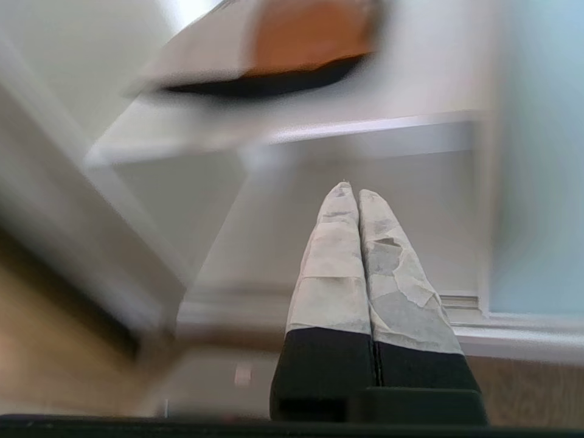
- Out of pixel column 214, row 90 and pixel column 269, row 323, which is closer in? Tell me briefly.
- pixel column 214, row 90
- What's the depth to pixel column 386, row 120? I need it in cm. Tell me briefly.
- Roughly 51.7cm.
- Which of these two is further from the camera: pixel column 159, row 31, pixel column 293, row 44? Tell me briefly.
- Pixel column 159, row 31, by depth.
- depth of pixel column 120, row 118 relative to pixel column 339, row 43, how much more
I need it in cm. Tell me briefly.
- by 29.1cm
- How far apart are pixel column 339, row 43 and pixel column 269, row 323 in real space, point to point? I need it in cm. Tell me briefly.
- That's roughly 58.0cm.
